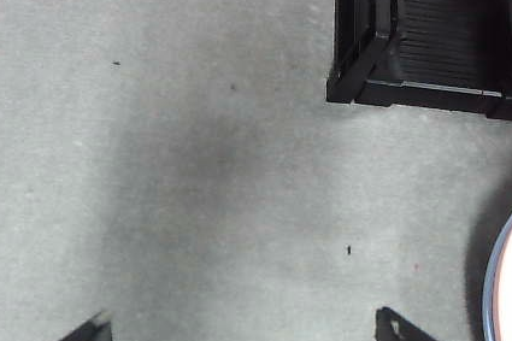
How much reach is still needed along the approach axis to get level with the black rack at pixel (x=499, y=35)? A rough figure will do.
Approximately 28 centimeters.

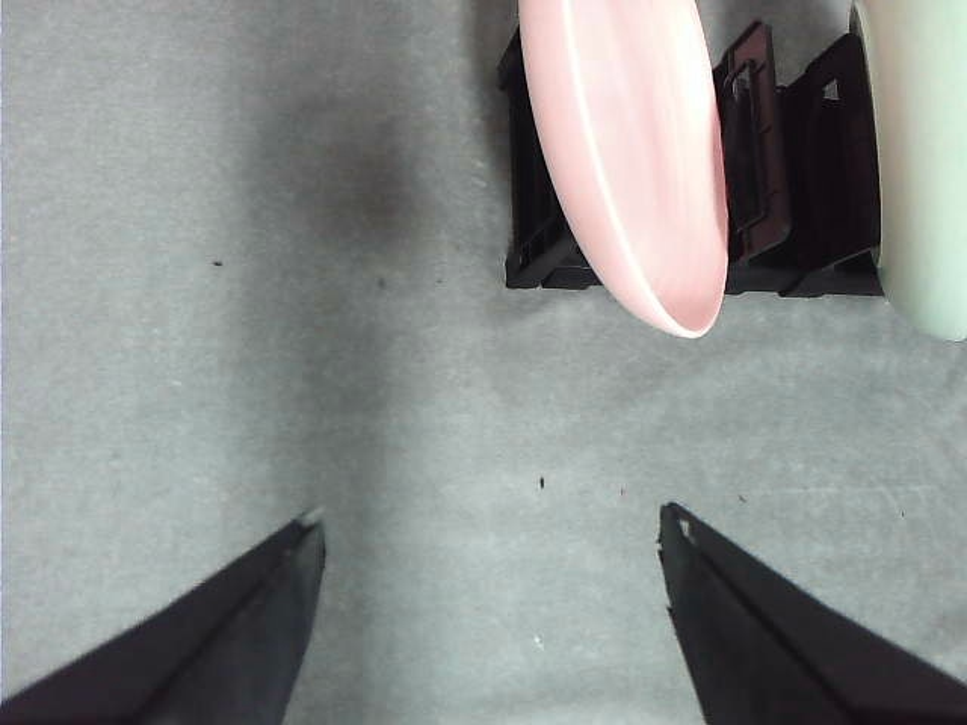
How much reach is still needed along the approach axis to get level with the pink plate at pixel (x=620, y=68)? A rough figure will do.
Approximately 23 centimeters.

